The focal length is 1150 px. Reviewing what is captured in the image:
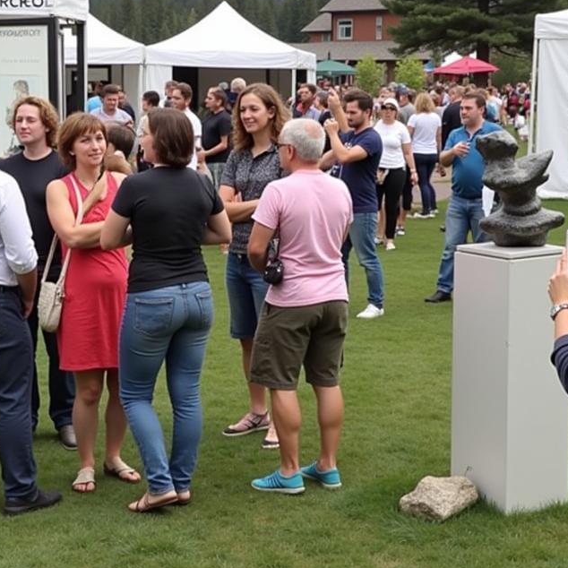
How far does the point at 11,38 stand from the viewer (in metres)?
13.2

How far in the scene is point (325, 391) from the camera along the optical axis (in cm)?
556

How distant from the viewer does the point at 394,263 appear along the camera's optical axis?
12930 millimetres

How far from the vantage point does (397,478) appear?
5737mm

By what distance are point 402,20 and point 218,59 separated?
27.7 meters

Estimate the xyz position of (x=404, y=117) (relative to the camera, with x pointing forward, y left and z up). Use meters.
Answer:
(20.80, -2.16, 2.99)

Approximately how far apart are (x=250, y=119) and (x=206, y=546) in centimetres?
224

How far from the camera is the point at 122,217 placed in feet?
16.3

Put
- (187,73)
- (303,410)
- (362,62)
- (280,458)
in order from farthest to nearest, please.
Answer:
(362,62), (187,73), (303,410), (280,458)

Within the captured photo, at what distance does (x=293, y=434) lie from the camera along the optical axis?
5.53 m

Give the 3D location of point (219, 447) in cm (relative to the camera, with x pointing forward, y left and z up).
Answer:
(644, 36, -92)

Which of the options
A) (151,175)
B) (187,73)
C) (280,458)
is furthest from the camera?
(187,73)

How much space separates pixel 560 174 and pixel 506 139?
13881 mm

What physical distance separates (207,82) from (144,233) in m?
40.0

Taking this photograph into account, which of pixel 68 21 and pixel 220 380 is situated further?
pixel 68 21

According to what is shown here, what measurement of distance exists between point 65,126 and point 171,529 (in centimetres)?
193

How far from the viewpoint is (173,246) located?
4998mm

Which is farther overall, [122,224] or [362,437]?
[362,437]

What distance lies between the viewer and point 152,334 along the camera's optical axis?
5030 mm

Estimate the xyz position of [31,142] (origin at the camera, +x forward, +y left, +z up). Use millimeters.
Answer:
(5723, 1272, 717)

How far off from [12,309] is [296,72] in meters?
31.9

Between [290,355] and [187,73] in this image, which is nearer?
[290,355]

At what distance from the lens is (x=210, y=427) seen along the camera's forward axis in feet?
22.5
